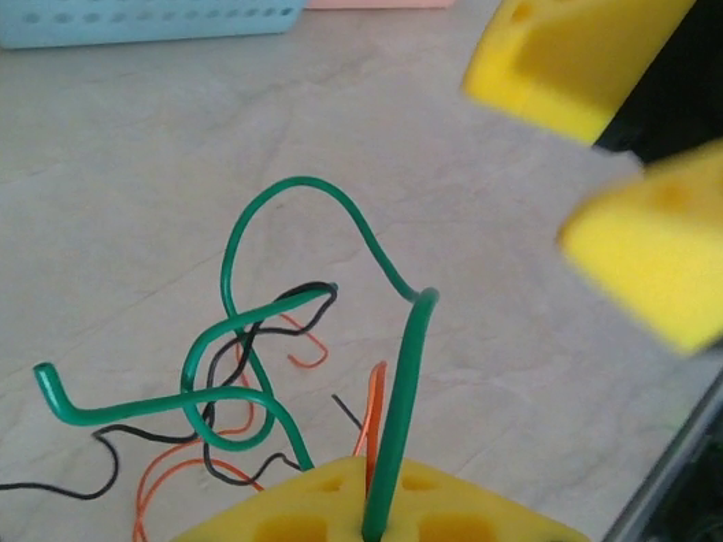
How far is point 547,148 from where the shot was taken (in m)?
0.513

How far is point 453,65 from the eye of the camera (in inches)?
19.46

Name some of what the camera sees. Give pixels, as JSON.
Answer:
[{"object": "orange strand", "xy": [377, 404]}, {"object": "black cable", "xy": [296, 292]}, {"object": "green cable", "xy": [407, 392]}]

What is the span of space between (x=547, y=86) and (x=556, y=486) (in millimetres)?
283

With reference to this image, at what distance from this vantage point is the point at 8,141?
0.260 m

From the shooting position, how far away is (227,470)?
0.244 m

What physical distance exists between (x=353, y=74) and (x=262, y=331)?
23.0cm

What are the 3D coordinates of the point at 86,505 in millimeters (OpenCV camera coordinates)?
(-110, 94, 211)

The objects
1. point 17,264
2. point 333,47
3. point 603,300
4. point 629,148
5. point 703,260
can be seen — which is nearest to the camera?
point 703,260

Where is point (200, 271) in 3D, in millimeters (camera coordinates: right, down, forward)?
(-84, 0, 281)

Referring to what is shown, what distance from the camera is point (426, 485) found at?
0.078 metres

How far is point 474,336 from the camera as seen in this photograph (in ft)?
1.172

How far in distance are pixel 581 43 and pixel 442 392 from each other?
23.5 cm

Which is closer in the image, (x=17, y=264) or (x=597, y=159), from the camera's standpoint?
(x=17, y=264)

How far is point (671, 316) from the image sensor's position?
0.098m

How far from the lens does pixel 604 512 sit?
34.5 centimetres

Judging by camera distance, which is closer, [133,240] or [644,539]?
[133,240]

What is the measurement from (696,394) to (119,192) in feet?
1.568
